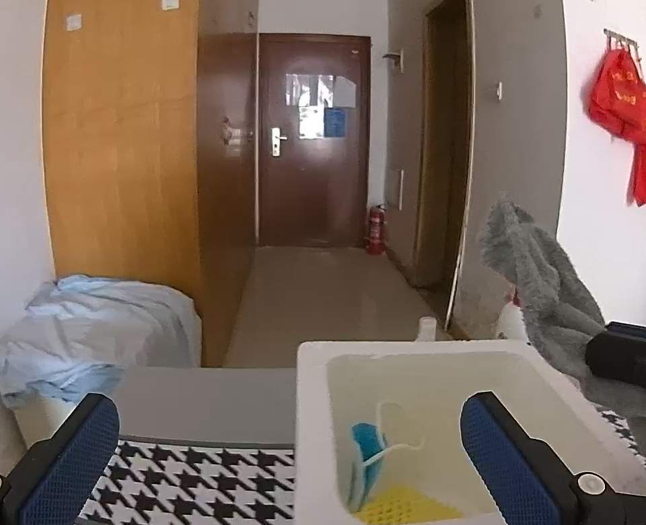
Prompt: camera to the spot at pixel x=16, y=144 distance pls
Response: Around 1.02 m.

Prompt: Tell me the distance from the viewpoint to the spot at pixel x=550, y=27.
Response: Around 1.21 m.

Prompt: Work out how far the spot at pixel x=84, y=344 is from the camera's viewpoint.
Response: Around 0.99 m.

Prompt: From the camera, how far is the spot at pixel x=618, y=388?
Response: Around 0.14 m.

